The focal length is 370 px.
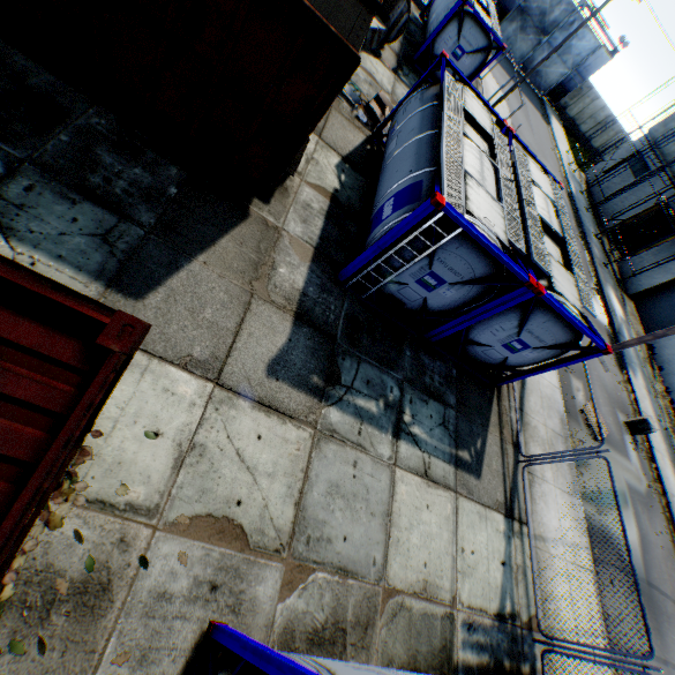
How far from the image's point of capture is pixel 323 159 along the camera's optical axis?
10.1m

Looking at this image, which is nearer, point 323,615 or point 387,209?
point 323,615

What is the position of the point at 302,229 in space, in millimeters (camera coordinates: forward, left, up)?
(8540, 812, 2536)

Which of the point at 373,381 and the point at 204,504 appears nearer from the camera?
the point at 204,504

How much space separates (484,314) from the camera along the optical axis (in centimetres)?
852

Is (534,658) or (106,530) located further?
(534,658)

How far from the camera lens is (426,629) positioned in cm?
662

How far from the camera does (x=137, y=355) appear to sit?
536cm

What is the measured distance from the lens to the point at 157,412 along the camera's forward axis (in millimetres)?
5252

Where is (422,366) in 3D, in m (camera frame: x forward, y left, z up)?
(9.32, -2.13, -0.71)

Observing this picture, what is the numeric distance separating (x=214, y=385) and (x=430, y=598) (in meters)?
5.54

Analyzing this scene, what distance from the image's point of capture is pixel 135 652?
422cm

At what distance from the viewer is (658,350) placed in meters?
23.0

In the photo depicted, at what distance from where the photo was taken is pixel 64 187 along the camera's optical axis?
220 inches

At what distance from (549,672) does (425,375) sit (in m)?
6.64

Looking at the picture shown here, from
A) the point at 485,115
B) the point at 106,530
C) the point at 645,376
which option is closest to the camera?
the point at 106,530

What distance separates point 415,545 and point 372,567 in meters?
1.16

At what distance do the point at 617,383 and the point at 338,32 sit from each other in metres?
19.9

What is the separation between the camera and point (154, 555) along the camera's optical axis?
4638mm

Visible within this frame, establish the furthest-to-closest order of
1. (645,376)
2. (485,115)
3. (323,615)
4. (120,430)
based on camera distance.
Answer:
(645,376) → (485,115) → (323,615) → (120,430)

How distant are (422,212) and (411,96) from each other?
6.45m

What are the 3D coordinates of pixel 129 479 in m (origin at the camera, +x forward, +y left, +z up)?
(4.77, 2.70, -1.84)

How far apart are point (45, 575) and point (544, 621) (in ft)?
32.1
